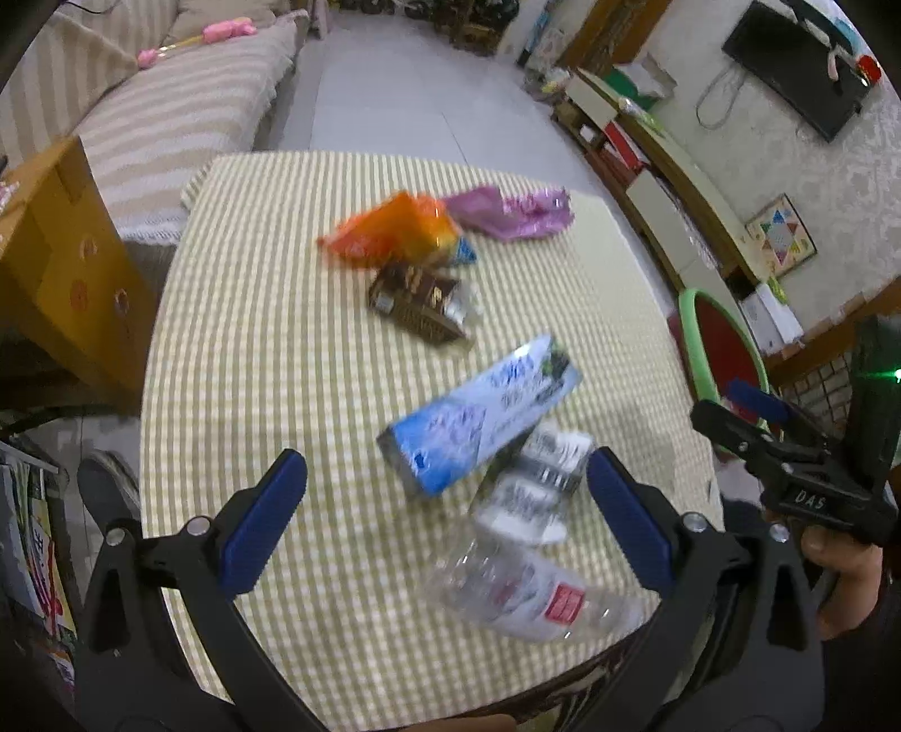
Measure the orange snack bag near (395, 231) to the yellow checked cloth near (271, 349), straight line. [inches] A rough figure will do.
5 inches
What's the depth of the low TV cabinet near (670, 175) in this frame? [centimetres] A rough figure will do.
109 centimetres
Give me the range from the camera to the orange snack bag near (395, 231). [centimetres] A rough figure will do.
22 centimetres
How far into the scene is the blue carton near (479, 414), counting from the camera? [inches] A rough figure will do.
8 inches
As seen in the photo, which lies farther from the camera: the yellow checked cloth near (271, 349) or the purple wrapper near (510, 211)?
the purple wrapper
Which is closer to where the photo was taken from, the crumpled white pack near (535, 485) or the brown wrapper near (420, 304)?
the crumpled white pack
